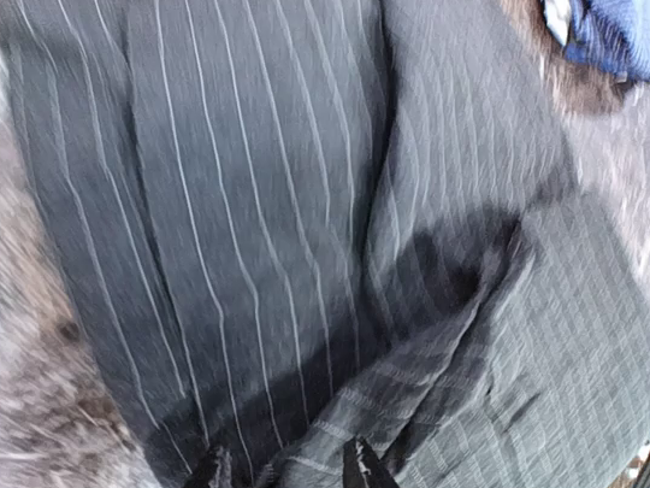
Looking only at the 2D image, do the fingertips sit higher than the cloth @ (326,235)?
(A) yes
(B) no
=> B
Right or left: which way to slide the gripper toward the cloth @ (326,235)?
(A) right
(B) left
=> A
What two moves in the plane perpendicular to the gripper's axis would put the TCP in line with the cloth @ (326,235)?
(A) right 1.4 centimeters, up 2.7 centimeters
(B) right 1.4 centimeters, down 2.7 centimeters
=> A
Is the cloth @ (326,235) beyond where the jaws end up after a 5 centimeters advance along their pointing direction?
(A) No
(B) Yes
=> B
